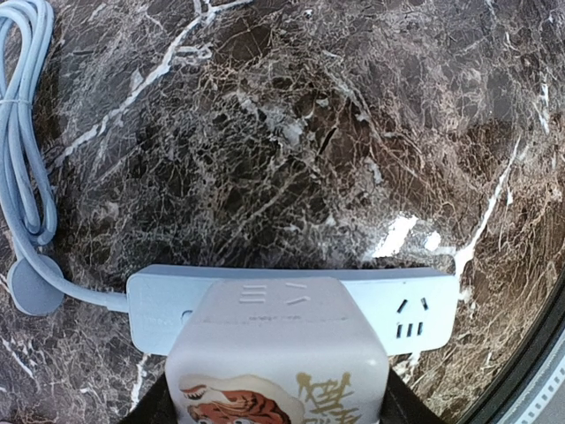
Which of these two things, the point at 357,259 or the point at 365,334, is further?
the point at 357,259

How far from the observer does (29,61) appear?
0.433ft

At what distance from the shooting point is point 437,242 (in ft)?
0.55

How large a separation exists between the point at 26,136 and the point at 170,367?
16.3 cm

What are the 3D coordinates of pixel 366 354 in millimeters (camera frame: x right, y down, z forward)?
(21, 33, 63)

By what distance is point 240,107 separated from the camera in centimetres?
15.6

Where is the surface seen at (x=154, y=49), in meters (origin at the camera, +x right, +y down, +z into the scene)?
(-0.071, -0.096, 0.151)

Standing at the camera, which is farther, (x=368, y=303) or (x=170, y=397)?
(x=368, y=303)

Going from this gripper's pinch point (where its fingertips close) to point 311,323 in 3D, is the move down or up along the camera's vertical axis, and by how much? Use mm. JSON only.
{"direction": "up", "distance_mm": 25}

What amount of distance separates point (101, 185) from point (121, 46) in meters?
0.09

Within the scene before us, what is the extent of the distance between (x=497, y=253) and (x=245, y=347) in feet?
0.63

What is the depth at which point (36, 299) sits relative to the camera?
131 mm

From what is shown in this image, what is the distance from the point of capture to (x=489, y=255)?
169mm

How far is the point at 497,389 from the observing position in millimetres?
178

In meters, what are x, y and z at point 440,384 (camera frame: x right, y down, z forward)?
(0.120, 0.125, 0.174)

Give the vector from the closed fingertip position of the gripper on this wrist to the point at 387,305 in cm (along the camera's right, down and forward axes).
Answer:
(5.3, -0.9, 4.6)

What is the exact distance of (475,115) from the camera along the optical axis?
0.16m

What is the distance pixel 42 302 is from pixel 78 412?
10.6cm

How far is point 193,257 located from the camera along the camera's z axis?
0.16 meters

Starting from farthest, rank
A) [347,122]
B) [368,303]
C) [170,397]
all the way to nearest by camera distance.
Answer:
[347,122]
[368,303]
[170,397]

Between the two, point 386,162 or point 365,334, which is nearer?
point 365,334

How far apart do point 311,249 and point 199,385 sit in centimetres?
10.9

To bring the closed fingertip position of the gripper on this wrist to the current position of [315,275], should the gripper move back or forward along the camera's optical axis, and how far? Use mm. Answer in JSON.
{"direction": "forward", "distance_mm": 62}

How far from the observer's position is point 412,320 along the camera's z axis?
5.50 inches

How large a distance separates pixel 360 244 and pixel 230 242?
7.1 centimetres

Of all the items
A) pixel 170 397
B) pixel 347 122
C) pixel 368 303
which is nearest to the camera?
pixel 170 397

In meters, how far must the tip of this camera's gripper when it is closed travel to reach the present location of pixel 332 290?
0.03
